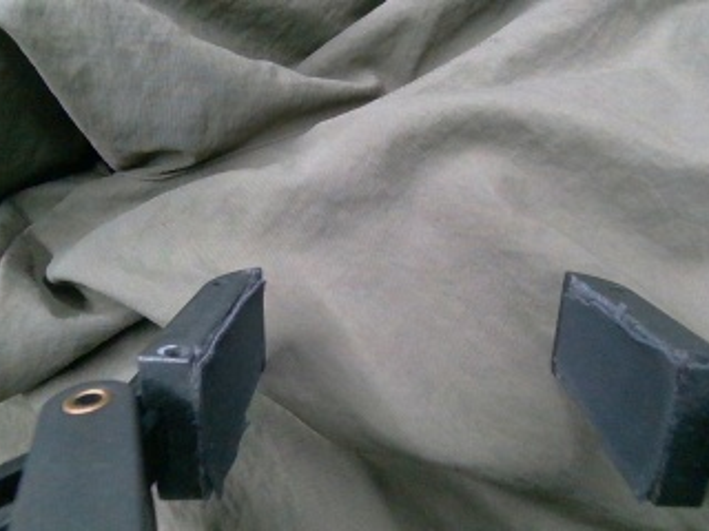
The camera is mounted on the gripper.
**Depth order question: does the point at 260,472 come after the point at 371,277 going away from the camera?**
No

**Need depth of the point at 368,392 from the camera.**
Around 0.104m.

**Out of the point at 641,102 and the point at 650,366, which one is the farther away?**
The point at 641,102, by depth.

**Between the point at 681,273 and the point at 260,472, how far is it?**
Approximately 0.105m.

